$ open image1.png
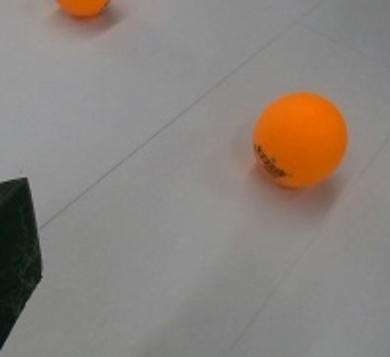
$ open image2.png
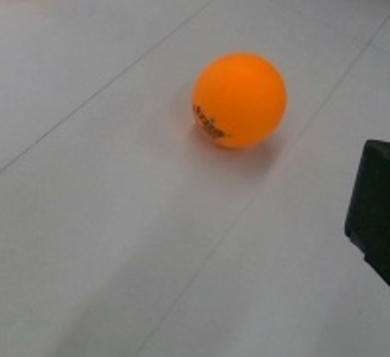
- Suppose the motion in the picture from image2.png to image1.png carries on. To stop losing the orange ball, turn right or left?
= right
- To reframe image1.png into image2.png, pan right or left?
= right
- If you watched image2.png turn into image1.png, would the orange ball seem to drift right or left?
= right
